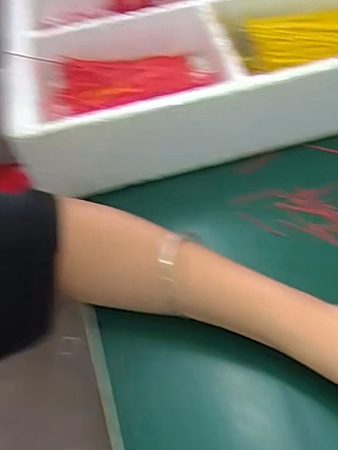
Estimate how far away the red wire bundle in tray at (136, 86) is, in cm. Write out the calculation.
Edge pixels: (59, 87), (217, 81)
Physical span: about 15.9 cm
Apparent span = sqrt((217 - 59)^2 + (87 - 81)^2) = 158 px
Focal length: about 470 px
Distance = focal length * physical span / apparent span = 470 * 15.9 / 158 = 47.3 cm
